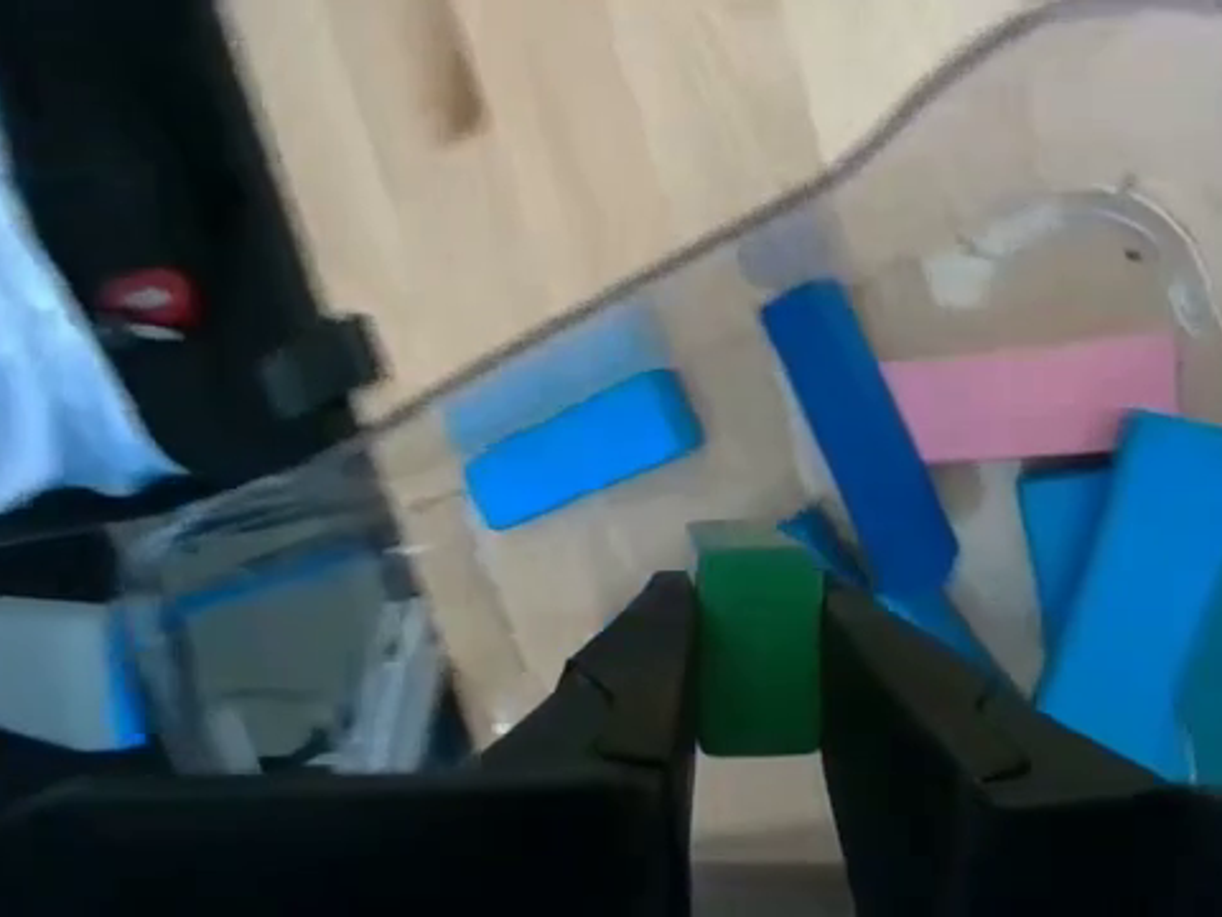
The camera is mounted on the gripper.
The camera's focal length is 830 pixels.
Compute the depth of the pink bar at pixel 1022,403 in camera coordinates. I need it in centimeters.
about 18.3 cm
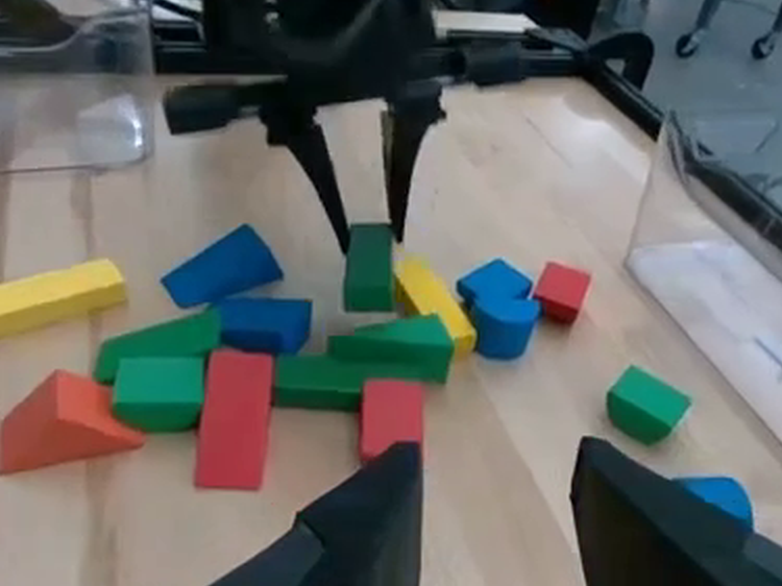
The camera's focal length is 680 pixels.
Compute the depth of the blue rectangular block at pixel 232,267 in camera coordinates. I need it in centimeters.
about 39.3 cm
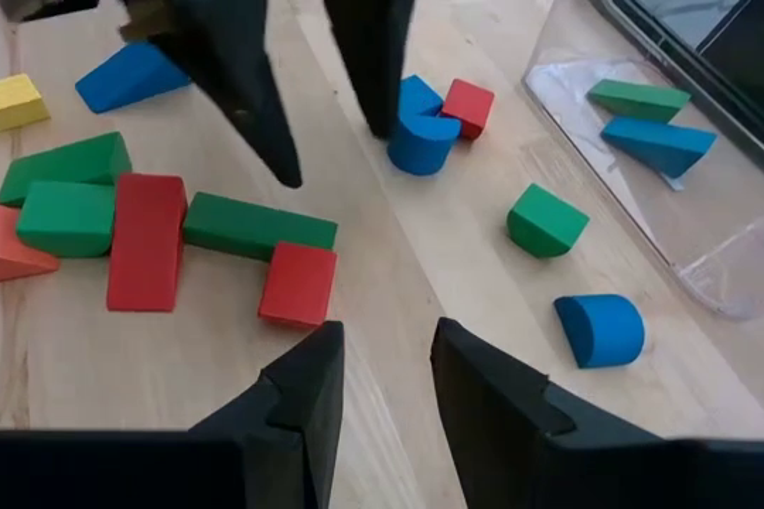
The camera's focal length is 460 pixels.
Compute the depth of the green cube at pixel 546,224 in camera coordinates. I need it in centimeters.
about 25.2 cm
